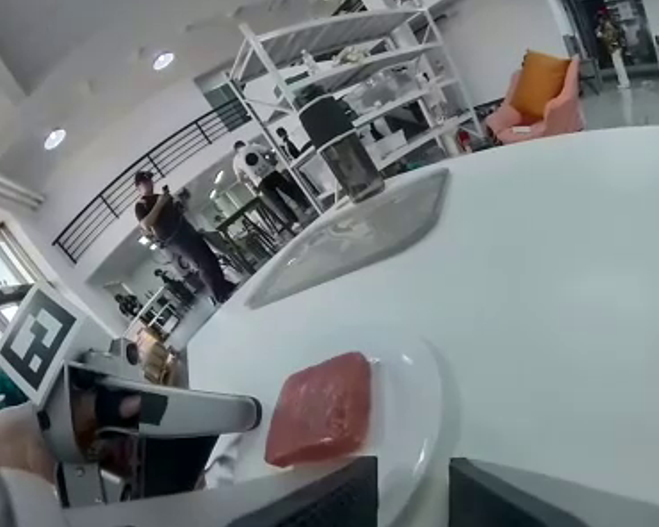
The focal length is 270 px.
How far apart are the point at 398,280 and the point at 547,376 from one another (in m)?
0.159

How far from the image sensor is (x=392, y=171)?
2462 millimetres

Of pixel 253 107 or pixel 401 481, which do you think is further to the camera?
pixel 253 107

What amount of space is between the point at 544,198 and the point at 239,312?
505 millimetres

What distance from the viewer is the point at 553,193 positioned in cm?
19.9

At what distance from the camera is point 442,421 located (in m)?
0.103

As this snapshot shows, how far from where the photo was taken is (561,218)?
16.3cm

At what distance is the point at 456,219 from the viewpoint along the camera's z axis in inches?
10.39

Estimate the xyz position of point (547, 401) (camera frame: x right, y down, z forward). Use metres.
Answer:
(0.088, 0.055, 0.076)

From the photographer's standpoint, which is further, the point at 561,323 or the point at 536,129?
the point at 536,129

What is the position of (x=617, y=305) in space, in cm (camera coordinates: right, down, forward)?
(13.9, 1.3, 8.3)

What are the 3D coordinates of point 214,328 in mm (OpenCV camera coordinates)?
(-242, 125, 557)

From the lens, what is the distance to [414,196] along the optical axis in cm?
40.5

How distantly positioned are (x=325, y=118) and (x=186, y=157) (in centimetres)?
783.1

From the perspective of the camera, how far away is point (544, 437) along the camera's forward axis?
0.066 m

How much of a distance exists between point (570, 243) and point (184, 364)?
3405 millimetres

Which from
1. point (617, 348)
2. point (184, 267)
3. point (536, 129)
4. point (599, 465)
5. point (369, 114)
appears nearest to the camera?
point (599, 465)

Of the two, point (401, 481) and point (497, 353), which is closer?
point (401, 481)

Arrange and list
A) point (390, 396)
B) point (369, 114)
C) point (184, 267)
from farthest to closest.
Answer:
point (184, 267) → point (369, 114) → point (390, 396)

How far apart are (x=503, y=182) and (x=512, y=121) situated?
218.9 cm

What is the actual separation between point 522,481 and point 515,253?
0.153m

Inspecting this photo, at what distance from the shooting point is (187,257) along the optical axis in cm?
329.9

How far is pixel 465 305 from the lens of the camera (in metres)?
0.156
